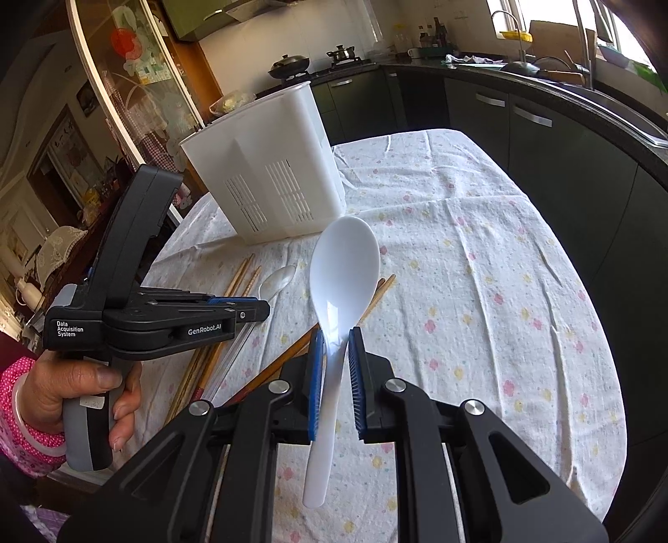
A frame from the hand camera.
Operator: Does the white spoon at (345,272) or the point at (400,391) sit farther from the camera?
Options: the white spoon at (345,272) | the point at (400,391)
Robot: the white spoon at (345,272)
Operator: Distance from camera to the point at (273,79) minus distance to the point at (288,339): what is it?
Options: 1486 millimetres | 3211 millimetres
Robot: 1486 millimetres
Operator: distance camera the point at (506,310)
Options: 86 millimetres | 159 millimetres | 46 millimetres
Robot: 159 millimetres
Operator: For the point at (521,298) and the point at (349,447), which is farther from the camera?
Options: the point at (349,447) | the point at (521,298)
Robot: the point at (521,298)
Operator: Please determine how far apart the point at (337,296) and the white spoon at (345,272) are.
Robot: 13 millimetres
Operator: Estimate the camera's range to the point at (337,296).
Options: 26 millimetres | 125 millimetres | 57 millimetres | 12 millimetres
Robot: 125 millimetres
